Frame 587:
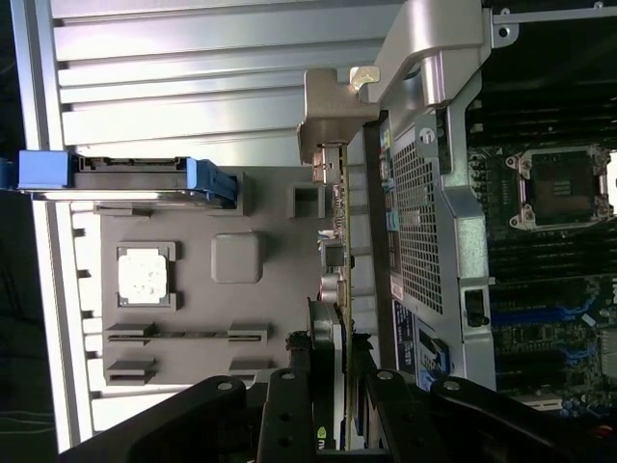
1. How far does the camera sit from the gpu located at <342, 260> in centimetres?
15.7 cm or so.
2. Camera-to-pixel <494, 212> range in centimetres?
34.8 cm, roughly.
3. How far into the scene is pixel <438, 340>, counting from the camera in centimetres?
Estimated at 23.7 cm.
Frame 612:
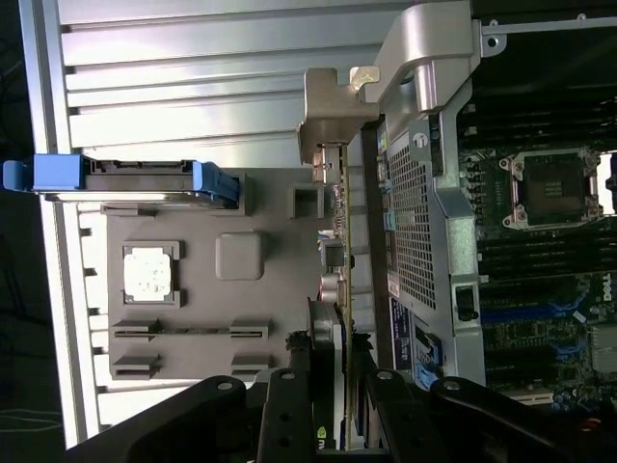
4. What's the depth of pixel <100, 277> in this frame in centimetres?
The camera is 37.7 cm from pixel <100, 277>.
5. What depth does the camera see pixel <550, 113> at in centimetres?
Approximately 35.7 cm.
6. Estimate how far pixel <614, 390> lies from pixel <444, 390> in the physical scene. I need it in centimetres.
I get 39.4 cm.
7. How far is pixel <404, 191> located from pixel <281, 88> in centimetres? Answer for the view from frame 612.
Straight line: 17.2 cm.
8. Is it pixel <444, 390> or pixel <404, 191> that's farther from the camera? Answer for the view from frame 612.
I'd go with pixel <404, 191>.
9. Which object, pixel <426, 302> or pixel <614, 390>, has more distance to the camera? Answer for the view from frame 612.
Pixel <614, 390> is further.
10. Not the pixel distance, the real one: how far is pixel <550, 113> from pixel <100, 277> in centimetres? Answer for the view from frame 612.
They're about 46.6 cm apart.
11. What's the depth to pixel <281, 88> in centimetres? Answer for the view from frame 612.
Roughly 37.3 cm from the viewpoint.
